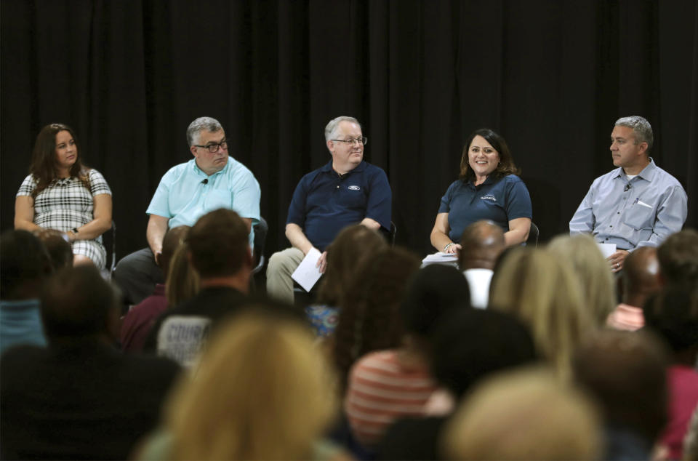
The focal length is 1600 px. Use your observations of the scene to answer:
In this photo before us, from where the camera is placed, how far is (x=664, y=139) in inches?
389

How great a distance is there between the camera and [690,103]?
9.64 metres

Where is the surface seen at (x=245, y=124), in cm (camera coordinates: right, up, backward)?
(-75, 77, -1159)

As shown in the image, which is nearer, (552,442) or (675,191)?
(552,442)

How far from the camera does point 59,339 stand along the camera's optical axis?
3.31m

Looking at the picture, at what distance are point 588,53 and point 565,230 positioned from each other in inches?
45.6

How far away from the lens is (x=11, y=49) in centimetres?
1153

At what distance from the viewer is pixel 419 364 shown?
11.0 ft

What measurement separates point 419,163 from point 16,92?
303 centimetres

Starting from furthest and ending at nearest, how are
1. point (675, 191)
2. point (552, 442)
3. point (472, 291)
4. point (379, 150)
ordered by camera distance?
point (379, 150) > point (675, 191) > point (472, 291) > point (552, 442)

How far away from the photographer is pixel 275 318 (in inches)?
78.9

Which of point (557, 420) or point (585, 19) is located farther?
point (585, 19)

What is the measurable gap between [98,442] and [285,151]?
26.4 ft

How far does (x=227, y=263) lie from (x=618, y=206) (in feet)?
16.9

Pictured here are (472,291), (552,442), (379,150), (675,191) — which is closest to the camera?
(552,442)

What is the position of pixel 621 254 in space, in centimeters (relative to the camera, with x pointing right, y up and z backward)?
(146, -13, -855)

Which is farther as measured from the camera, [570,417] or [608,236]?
[608,236]

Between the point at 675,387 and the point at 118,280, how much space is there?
240 inches

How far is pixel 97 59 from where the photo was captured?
11.5 meters

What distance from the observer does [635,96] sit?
9.98 m

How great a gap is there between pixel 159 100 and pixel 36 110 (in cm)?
90

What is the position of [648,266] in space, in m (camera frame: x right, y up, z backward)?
(0.90, -0.11, -4.80)

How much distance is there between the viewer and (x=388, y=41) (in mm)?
10703
